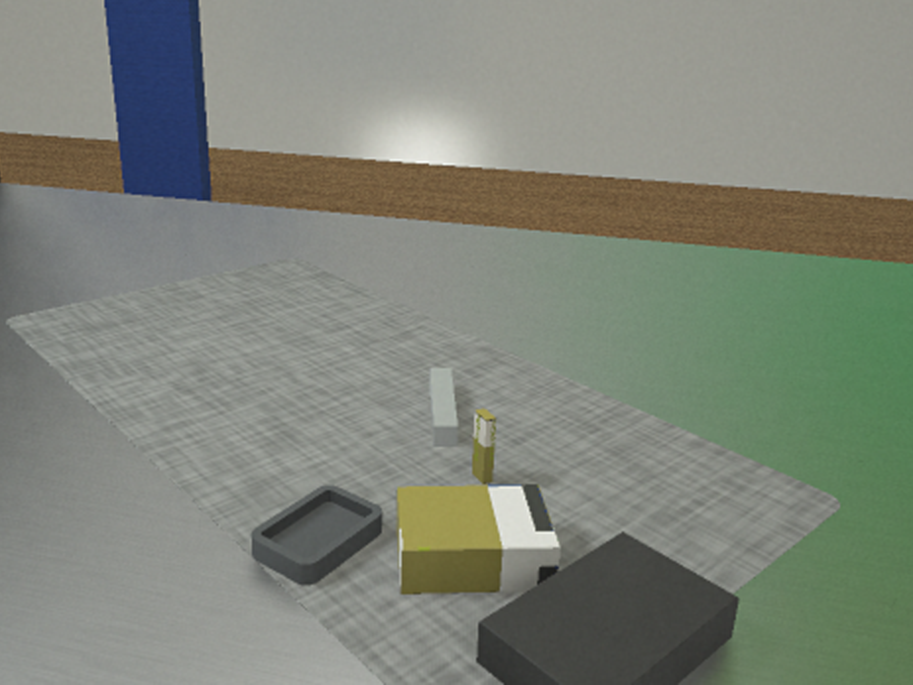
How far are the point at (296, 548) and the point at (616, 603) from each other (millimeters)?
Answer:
191
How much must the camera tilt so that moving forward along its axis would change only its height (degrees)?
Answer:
67
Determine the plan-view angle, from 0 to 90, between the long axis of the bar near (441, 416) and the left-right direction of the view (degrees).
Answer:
87
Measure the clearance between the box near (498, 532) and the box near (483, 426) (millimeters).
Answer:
48
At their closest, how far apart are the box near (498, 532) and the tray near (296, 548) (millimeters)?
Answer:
9
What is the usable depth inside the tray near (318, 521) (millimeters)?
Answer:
9
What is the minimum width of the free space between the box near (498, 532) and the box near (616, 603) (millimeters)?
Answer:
10
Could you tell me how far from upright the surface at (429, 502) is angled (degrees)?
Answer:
90
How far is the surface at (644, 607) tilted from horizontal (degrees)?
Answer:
0
